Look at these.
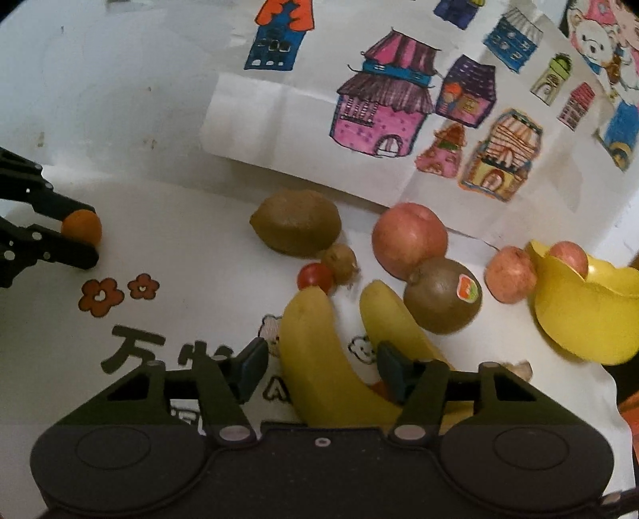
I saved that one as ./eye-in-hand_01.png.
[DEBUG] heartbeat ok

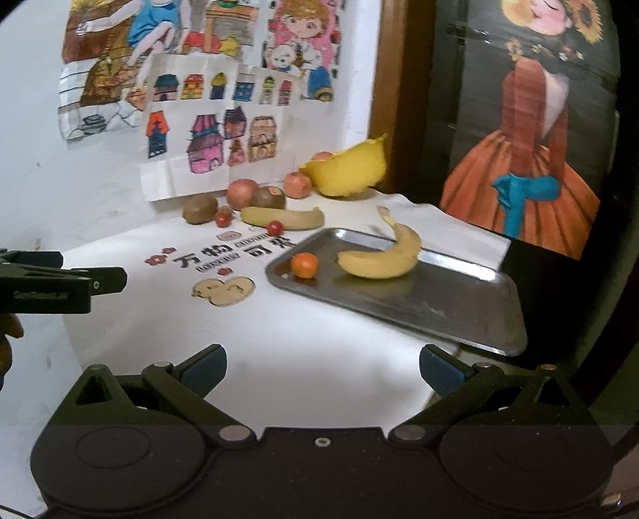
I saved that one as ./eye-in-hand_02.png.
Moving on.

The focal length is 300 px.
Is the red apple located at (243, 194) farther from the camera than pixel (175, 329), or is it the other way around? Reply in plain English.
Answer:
the red apple located at (243, 194)
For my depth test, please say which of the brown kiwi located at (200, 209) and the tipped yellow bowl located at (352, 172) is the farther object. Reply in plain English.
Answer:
the tipped yellow bowl
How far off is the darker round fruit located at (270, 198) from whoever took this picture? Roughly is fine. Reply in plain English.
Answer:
Approximately 51 centimeters.
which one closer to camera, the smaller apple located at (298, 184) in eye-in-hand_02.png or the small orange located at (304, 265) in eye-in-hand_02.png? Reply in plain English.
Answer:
The small orange is the nearer one.
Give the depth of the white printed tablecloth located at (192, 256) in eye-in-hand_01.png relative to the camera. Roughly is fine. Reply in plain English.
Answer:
It's roughly 20 centimeters from the lens.
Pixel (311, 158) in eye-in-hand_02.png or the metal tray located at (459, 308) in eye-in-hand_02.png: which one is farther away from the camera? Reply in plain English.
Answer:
I think pixel (311, 158) in eye-in-hand_02.png.
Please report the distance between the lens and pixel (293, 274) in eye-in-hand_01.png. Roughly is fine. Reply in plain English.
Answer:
It's about 22 centimeters away.
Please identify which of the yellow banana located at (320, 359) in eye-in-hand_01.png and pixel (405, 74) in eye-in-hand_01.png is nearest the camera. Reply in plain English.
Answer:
The closer one is the yellow banana located at (320, 359) in eye-in-hand_01.png.
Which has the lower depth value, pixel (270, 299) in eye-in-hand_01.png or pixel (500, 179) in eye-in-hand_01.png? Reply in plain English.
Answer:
The nearer one is pixel (270, 299) in eye-in-hand_01.png.
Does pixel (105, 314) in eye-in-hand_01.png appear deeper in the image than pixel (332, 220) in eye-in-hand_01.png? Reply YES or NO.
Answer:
NO
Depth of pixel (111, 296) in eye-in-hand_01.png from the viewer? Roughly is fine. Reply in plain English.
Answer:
Pixel (111, 296) in eye-in-hand_01.png sits about 15 centimeters away.
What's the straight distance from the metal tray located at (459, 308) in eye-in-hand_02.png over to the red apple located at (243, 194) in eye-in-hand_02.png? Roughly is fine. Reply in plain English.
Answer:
Around 41 centimeters.
